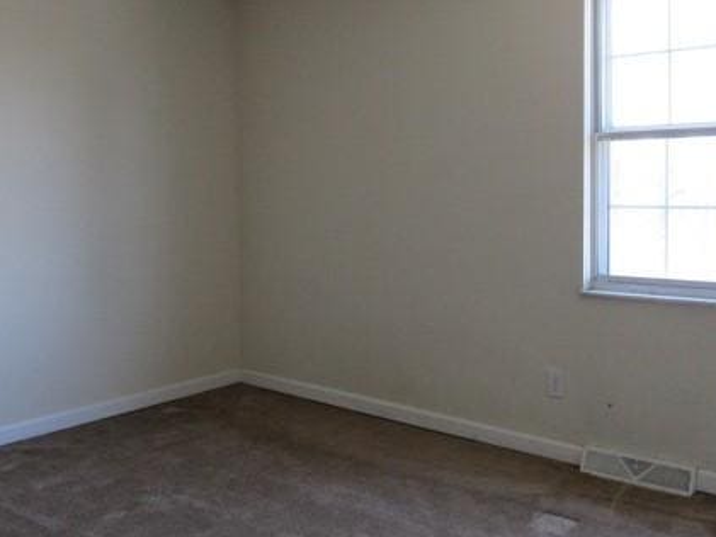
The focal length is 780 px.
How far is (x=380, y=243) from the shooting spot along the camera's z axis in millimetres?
4304

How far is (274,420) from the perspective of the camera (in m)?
4.32

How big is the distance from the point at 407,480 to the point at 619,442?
38.0 inches

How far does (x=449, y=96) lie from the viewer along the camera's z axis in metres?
3.90

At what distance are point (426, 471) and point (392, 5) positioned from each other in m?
2.38

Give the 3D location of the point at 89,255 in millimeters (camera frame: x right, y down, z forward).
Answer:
(-1469, -73, 4305)

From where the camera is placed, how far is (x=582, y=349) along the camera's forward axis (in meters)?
3.58

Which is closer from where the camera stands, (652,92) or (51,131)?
(652,92)

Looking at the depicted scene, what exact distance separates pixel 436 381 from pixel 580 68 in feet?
5.72

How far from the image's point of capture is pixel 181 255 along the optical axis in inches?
187

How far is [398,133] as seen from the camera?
13.6ft

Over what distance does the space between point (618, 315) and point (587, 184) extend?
0.60 meters

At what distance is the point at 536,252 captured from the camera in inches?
145

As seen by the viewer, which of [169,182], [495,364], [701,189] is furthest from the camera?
[169,182]

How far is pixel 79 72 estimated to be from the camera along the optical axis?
4.15 meters

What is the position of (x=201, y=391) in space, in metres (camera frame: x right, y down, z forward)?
(-0.96, 0.76, 4.89)

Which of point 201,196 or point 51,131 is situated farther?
point 201,196

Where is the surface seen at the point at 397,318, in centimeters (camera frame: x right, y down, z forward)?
(21, 27, 426)

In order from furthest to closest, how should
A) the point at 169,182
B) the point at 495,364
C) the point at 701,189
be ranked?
1. the point at 169,182
2. the point at 495,364
3. the point at 701,189

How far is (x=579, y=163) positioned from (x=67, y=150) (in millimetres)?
2636

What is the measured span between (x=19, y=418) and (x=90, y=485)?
85 cm

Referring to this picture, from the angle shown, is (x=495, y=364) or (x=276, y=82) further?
(x=276, y=82)

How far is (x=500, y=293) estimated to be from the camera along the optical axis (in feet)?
12.6
